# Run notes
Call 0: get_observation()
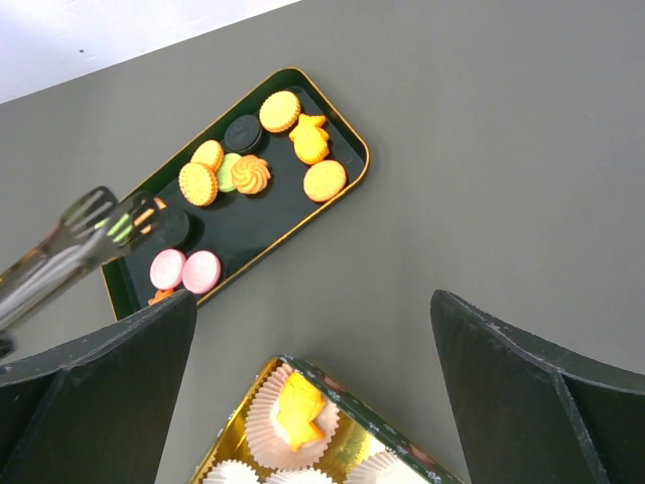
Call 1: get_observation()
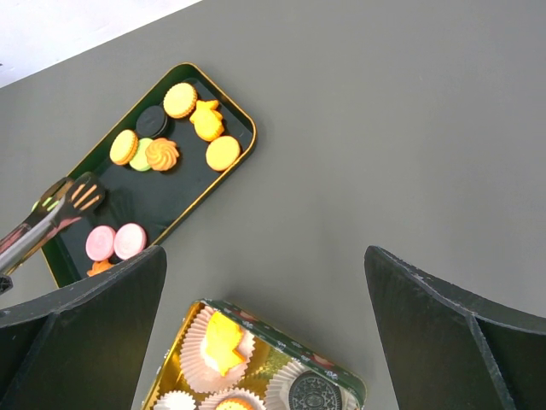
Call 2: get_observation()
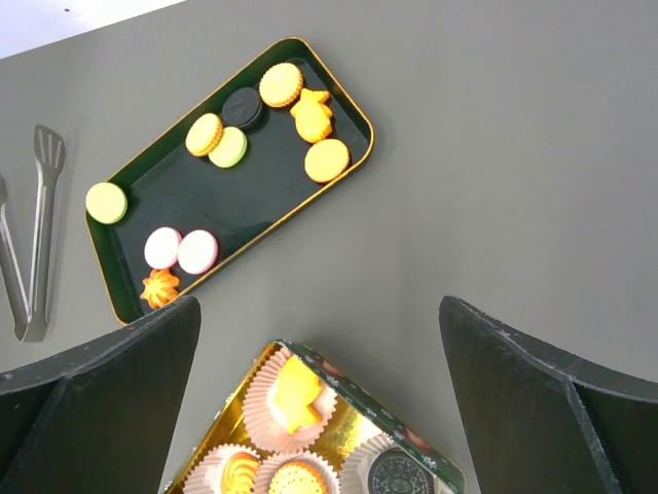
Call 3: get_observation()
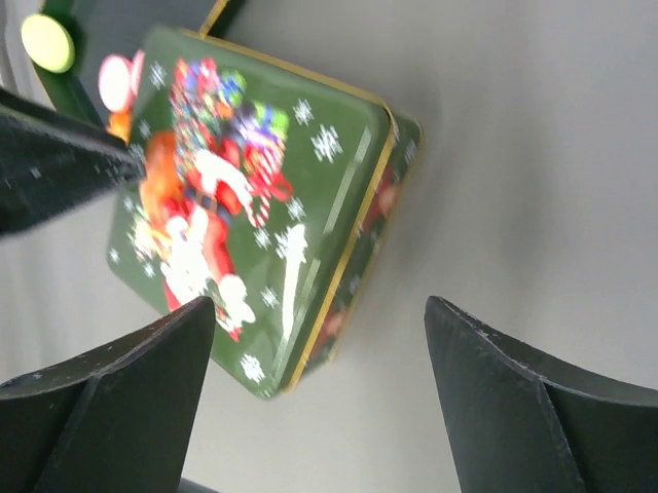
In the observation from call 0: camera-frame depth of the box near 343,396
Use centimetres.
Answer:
29.3cm
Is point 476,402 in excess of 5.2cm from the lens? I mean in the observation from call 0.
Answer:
Yes
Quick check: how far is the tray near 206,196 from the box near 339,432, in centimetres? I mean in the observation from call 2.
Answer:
26.9cm
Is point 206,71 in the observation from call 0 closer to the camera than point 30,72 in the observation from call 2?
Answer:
Yes
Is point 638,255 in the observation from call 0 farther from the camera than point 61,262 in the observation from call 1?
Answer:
No
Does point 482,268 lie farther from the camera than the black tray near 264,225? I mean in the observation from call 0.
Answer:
No
